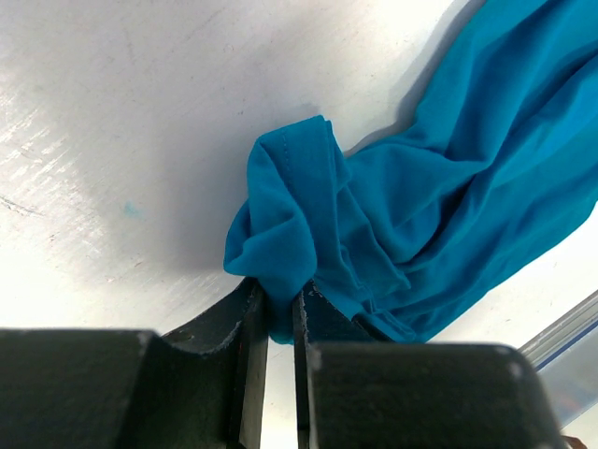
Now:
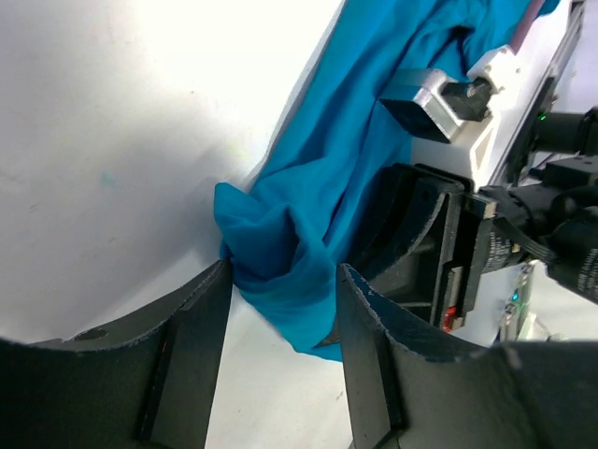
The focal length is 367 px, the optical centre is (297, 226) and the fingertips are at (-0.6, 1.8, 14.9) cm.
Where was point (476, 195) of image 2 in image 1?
out of view
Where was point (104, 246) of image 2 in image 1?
[129, 269]
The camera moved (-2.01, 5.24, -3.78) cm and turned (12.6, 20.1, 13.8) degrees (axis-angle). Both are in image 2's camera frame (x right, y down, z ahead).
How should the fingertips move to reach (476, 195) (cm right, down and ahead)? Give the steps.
In image 1: out of view, so can't triangulate
Depth by eye ≈ 20.8 cm
Right of the camera = (x − centre x) × depth ÷ focal length = (476 − 297) × 20.8 ÷ 367 = 10.1 cm
Down from the camera = (y − centre y) × depth ÷ focal length = (195 − 226) × 20.8 ÷ 367 = -1.8 cm
Offset = (right, down, depth) − fingertips = (10.1, -1.8, 20.8) − (-0.6, 1.8, 14.9) = (10.7, -3.6, 5.9) cm
Would closing now pinch that exact spot? no
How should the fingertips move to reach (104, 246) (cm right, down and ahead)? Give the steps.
In image 1: (129, 269)
Lens distortion: small
Corrected for the turn = (129, 269) rotated by (-12.6, -20.1, -13.8) degrees = (-54, 454)
Disparity in y = 454 − 246 = 208 px
Pixels from centre = 454 − 226 = 228 px
Depth = (focal length × move down − pixels from centre × move ahead) ÷ disparity = (367 × 5.24 − 228 × (-3.78)) ÷ 208 = (1923.08 − (-861.84)) ÷ 208 = 2784.92 ÷ 208 = 13.4 cm
Right of the camera = (x − centre x) × depth ÷ focal length = (104 − 297) × 13.4 ÷ 367 = -7.0 cm
Down from the camera = (y − centre y) × depth ÷ focal length = (246 − 226) × 13.4 ÷ 367 = 0.7 cm
Offset = (right, down, depth) − fingertips = (-7.0, 0.7, 13.4) − (-0.6, 1.8, 14.9) = (-6.4, -1.1, -1.5) cm
Would closing now pinch that exact spot? no
